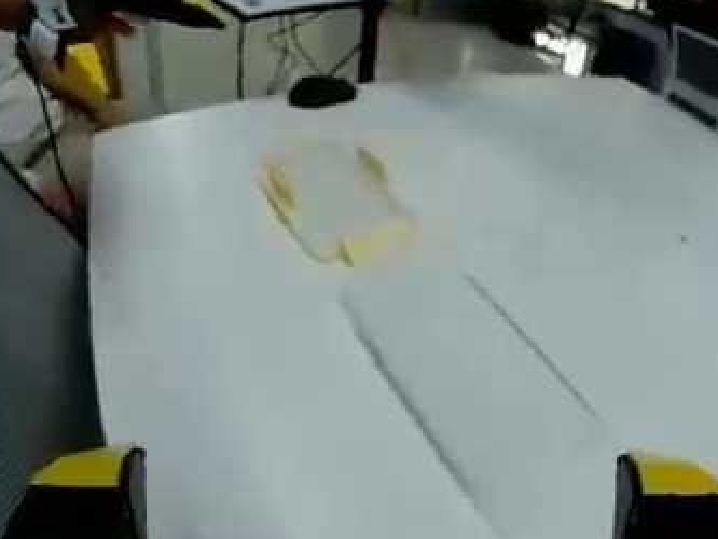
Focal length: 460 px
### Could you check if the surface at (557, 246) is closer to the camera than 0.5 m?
Yes

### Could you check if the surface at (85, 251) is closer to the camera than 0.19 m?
No

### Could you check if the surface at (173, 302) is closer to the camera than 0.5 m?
Yes

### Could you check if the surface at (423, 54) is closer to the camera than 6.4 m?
Yes

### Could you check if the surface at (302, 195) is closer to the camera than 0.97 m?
Yes

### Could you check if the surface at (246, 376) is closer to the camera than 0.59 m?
Yes

